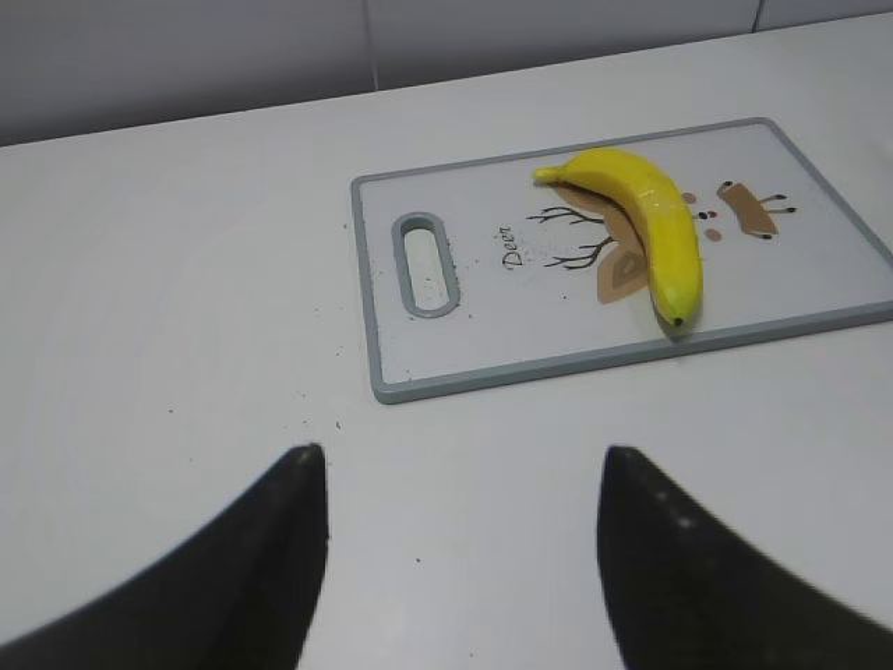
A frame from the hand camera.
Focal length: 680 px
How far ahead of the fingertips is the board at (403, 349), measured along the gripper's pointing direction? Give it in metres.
0.307
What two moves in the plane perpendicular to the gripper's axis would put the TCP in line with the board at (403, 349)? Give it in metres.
0.034 left / 0.105 down
